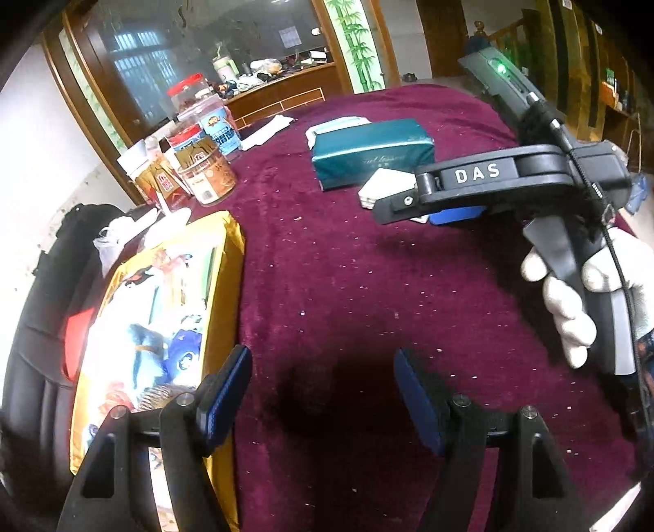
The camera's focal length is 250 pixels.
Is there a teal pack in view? Yep
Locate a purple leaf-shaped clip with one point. I'd need a view that shows the purple leaf-shaped clip, and this one doesn't.
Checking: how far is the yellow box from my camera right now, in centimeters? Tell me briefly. The yellow box sits about 21.4 centimetres away.
